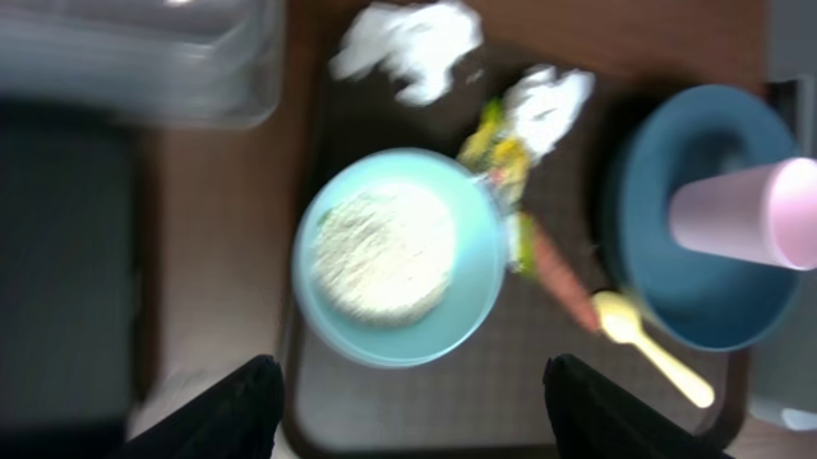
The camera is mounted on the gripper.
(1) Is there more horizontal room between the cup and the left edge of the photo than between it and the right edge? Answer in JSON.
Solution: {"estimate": "yes"}
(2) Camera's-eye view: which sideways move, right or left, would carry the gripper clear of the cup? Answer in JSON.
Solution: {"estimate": "left"}
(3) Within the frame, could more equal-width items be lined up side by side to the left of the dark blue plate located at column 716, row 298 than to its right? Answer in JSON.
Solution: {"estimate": "yes"}
